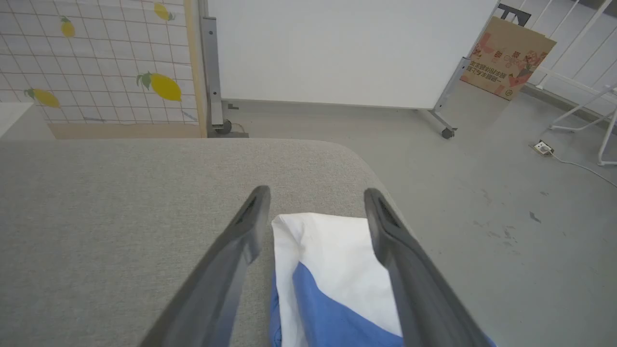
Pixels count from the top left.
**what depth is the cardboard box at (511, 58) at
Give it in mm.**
1793 mm, roughly.

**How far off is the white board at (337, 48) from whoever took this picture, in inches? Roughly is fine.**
Approximately 36 in.

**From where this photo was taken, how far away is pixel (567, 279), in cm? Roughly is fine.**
Roughly 74 cm from the viewpoint.

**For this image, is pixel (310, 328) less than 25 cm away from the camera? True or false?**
True.

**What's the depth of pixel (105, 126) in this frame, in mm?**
I'd estimate 757 mm.

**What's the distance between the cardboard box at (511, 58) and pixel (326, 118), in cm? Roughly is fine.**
~176 cm

